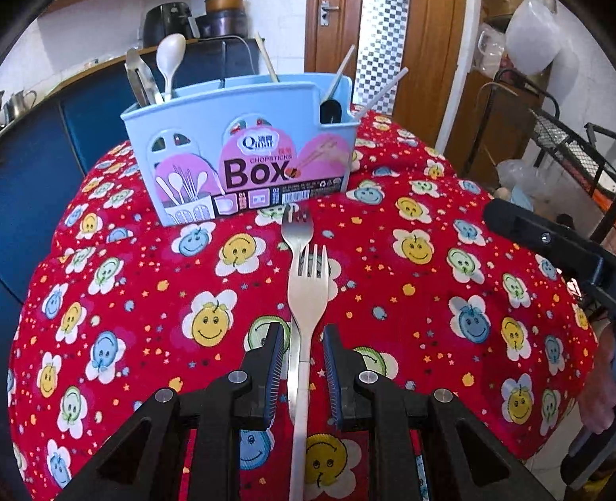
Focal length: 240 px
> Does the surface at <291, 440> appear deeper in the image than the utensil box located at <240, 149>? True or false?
False.
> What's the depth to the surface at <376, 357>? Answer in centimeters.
Approximately 12.6 centimetres.
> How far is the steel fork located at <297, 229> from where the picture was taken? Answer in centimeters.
Approximately 18.4 centimetres.
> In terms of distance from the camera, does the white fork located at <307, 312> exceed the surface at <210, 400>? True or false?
True.
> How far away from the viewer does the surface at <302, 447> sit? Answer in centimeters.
Approximately 8.9 centimetres.
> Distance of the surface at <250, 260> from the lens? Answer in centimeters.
Approximately 17.1 centimetres.
